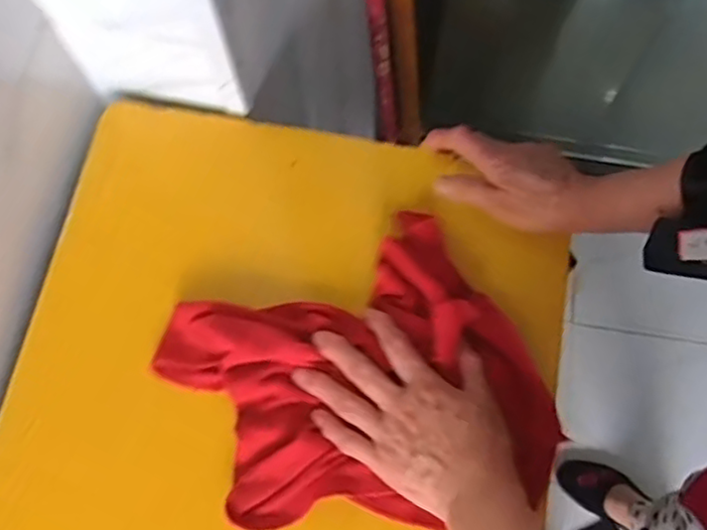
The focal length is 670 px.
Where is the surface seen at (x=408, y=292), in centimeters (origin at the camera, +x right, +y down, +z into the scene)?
(4.2, 2.1, 50.6)

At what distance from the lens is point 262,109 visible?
1015 millimetres

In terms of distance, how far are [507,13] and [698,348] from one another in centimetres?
80.0

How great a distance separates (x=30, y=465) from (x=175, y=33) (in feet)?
1.08

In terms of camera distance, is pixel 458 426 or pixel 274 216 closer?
pixel 458 426

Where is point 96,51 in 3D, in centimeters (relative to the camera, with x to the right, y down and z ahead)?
(-20.2, -16.9, 54.3)

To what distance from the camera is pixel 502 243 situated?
52.0 centimetres

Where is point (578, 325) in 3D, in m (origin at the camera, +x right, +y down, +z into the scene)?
(0.441, 0.118, 1.297)

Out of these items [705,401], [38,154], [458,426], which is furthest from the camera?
[705,401]

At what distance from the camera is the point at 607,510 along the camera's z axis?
3.656 feet

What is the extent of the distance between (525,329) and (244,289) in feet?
0.73

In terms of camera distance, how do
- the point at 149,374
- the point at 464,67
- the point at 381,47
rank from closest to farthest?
1. the point at 149,374
2. the point at 381,47
3. the point at 464,67

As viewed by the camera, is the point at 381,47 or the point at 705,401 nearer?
the point at 381,47

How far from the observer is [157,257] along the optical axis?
1.762 feet

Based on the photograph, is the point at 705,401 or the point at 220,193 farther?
the point at 705,401

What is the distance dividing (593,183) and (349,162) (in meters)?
0.19

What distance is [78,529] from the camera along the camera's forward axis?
18.55 inches

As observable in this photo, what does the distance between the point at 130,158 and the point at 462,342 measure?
0.30m

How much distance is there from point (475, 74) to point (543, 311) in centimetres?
110.6

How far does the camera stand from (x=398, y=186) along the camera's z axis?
0.54 meters

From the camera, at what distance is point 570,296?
130.7 cm

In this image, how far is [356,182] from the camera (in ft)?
1.80

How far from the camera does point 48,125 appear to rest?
1.900 ft
